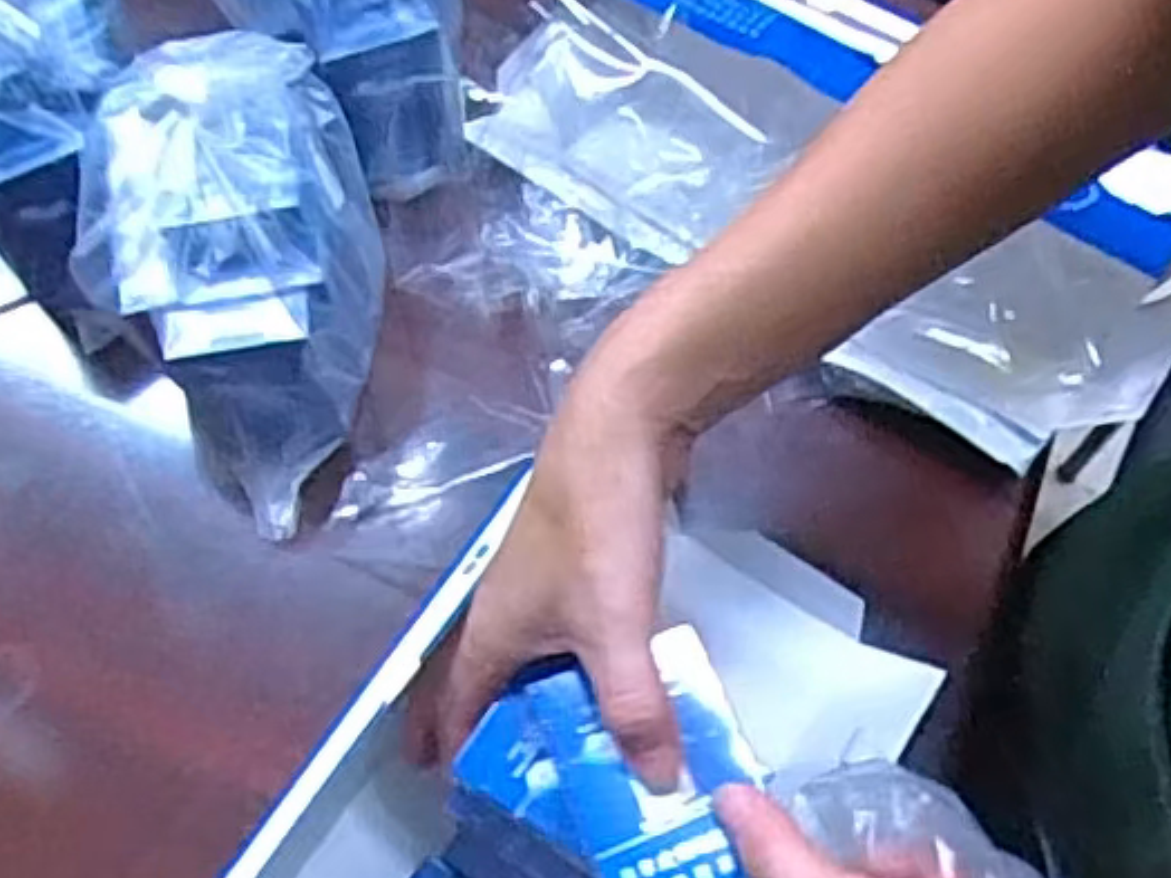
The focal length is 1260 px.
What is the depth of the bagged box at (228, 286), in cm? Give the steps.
Edges: (118, 74), (353, 424)
Actual size ~ 18.2 cm
Apparent size = sqrt((353 - 118)**2 + (424 - 74)**2) = 422 px
Depth = focal length * actual size / apparent size = 1260 * 18.2 / 422 = 54.3 cm
